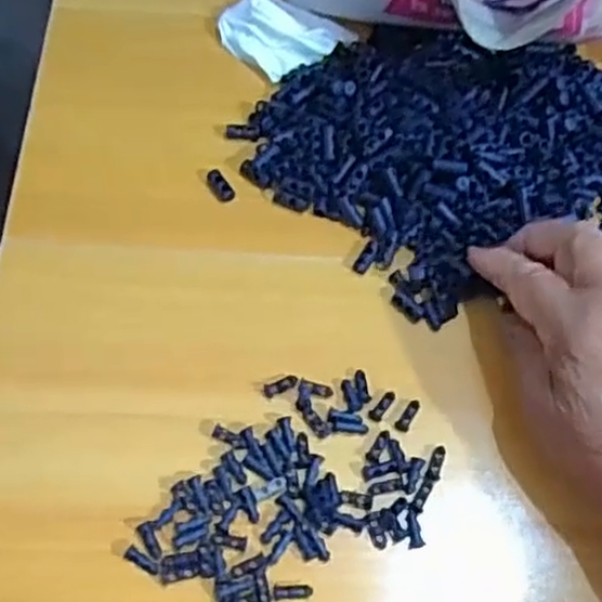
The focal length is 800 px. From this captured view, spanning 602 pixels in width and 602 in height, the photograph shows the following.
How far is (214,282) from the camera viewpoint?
0.42 meters

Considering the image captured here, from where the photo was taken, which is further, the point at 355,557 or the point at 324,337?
the point at 324,337

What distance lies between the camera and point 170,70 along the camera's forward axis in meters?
0.48

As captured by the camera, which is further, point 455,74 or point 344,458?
point 455,74

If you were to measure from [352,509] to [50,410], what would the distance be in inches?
5.88

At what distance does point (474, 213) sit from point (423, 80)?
8.9 centimetres

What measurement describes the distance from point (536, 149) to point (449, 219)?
0.223 ft

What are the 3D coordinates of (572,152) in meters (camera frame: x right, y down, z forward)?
(0.149, -0.081, 0.444)

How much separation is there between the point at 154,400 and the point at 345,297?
11.0 cm

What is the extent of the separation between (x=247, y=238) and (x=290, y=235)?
2.3 cm

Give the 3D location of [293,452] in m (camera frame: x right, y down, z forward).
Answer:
(-0.003, 0.071, 0.372)

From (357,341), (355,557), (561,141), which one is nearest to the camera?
(355,557)

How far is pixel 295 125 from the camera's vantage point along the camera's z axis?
1.461ft

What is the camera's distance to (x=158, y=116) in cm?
46.6

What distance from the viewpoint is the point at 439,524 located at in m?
0.36

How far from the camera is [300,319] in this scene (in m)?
0.41

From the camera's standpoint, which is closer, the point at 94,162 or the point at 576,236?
the point at 576,236

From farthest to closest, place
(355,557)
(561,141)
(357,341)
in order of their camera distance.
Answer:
1. (561,141)
2. (357,341)
3. (355,557)

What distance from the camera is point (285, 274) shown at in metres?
0.42

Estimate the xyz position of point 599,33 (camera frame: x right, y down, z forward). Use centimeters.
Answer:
(16.9, -15.1, 46.3)

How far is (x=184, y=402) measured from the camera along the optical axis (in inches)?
15.17

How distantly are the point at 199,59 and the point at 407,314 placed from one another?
203mm

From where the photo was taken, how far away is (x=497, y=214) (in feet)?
1.39
